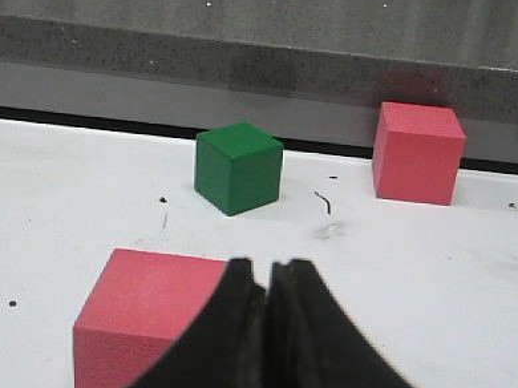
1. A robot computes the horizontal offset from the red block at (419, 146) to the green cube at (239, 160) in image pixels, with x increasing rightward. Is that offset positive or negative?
Negative
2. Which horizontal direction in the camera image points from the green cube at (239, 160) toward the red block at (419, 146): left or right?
Right
